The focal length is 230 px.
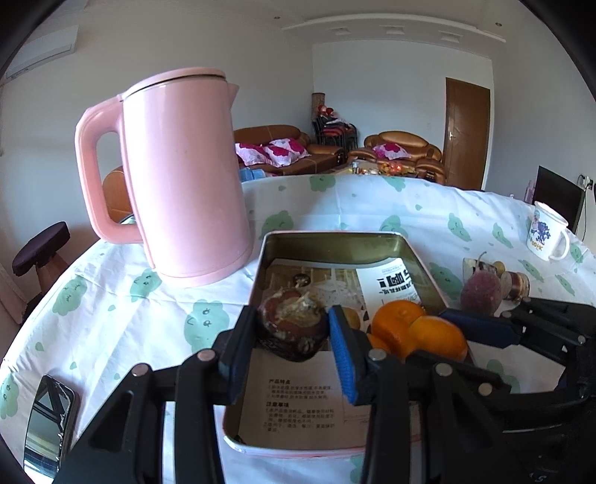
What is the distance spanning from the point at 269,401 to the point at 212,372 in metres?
0.084

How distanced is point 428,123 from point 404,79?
0.916 metres

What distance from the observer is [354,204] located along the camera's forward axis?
34.6cm

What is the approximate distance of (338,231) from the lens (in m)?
0.235

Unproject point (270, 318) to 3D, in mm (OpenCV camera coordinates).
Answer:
(-10, 31, 106)

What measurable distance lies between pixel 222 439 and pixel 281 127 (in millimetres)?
3576

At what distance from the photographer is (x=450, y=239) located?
11.91 inches

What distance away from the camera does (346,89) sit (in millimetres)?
3396

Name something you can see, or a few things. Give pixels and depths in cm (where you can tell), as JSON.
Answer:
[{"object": "phone", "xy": [48, 424]}, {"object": "pink-rimmed metal tin", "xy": [335, 240], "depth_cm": 24.0}, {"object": "tall pink kettle", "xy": [183, 174], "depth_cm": 18.9}, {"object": "dark brown mangosteen", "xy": [292, 322], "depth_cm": 10.5}, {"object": "white mug", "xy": [548, 232]}]

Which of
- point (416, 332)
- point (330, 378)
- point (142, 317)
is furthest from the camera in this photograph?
point (142, 317)

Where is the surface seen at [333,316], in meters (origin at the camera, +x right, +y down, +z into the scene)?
(0.020, 0.030, 0.108)

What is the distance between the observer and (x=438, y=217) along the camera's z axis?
0.341 meters

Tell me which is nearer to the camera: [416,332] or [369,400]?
[369,400]

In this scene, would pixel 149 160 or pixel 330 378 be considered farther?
pixel 149 160

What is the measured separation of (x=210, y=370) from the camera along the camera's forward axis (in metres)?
0.071

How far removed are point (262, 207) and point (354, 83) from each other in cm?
444.8

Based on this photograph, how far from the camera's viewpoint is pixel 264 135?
2.739 metres

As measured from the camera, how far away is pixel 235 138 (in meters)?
2.405
